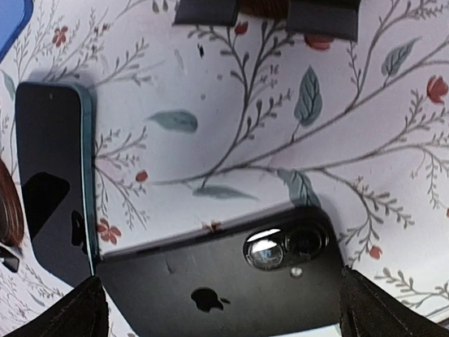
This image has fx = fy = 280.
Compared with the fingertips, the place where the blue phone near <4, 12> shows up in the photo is higher.
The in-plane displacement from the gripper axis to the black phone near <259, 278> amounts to 0.018m right and 0.021m down.
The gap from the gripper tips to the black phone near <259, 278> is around 0.036m.
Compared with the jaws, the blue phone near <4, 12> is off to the left.
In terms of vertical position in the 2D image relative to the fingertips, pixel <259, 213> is further up.
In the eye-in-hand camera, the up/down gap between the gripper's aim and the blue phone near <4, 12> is 0.119m up.
